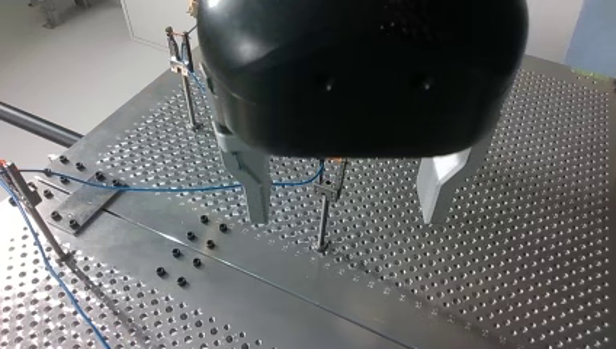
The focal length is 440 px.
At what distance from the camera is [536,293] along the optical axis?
0.555 metres

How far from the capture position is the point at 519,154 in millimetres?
729

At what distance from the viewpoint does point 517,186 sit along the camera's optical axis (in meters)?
0.679

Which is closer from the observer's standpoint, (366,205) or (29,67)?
(366,205)

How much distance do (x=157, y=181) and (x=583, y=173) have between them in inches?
25.97

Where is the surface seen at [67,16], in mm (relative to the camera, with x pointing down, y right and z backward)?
(-872, -1271, -2308)

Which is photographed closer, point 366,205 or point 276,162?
point 366,205

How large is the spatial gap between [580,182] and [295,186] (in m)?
0.446

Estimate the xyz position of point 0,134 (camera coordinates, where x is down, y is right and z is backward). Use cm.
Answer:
(-19.2, -120.3, -171.3)

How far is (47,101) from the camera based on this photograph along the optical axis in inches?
73.08

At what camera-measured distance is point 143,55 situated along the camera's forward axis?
6.931 ft

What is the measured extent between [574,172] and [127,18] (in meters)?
2.056

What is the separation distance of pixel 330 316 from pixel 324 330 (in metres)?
0.019

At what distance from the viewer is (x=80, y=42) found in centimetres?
215.2

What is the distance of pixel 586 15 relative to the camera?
1.128m

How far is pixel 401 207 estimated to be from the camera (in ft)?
2.089

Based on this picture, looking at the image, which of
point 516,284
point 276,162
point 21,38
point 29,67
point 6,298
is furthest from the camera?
point 21,38

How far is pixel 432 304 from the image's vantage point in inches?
21.06

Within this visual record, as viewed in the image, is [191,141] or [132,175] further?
[191,141]

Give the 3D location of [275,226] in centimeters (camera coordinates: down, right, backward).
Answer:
(5.7, -4.9, -60.0)

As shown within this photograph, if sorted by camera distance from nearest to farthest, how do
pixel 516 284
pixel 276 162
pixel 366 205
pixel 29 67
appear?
1. pixel 516 284
2. pixel 366 205
3. pixel 276 162
4. pixel 29 67

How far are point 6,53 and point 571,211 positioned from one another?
2388 millimetres

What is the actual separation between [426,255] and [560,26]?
3.487 ft
